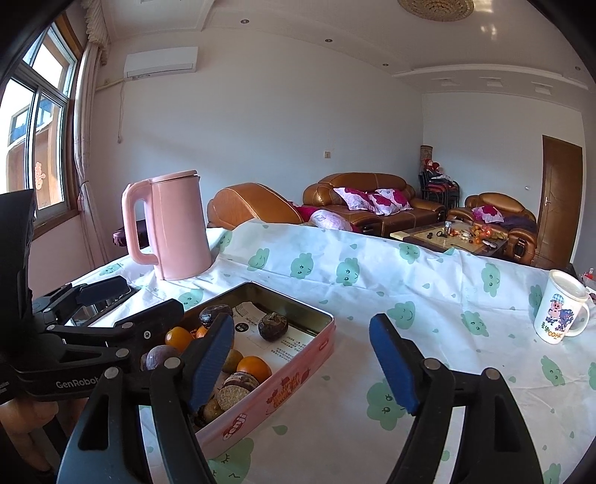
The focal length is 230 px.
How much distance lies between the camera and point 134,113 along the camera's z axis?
1.493 m

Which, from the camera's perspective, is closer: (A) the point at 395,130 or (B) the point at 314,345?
(B) the point at 314,345

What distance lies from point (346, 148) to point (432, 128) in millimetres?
2328

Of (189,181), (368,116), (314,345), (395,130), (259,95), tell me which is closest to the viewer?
(314,345)

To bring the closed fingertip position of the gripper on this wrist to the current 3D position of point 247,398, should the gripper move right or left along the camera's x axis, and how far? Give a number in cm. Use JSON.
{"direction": "left", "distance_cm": 4.2}

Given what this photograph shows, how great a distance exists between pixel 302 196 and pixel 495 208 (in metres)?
2.945

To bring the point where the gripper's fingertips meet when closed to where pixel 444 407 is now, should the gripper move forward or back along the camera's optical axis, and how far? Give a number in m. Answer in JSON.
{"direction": "back", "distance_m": 0.077}

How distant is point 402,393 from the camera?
7.2cm

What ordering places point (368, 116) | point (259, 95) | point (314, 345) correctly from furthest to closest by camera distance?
point (368, 116) → point (259, 95) → point (314, 345)

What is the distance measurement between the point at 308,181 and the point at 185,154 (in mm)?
1557

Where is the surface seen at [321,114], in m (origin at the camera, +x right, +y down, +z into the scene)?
(0.268, -1.875, 2.603)

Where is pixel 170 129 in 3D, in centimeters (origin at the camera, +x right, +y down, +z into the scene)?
(-132.6, -128.8, 178.2)

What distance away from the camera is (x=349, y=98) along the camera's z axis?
2730 millimetres

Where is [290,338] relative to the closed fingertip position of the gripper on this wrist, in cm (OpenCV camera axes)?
(-1.5, 6.7, 14.8)

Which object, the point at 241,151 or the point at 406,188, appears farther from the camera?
the point at 406,188

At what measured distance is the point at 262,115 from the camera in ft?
7.344

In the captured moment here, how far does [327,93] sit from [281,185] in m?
1.512

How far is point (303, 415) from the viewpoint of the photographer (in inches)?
6.90

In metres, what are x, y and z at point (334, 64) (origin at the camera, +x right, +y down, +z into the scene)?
(0.479, -2.761, 2.400)

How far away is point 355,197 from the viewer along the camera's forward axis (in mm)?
2458

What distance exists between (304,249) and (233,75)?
2.583 m

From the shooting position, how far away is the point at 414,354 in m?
0.082

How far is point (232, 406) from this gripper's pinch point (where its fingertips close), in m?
0.093

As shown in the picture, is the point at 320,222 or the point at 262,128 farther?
the point at 262,128

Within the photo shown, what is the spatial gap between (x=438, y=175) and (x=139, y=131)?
450.1 cm

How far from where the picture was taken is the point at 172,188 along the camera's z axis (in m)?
0.372

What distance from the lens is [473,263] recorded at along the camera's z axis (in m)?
0.339
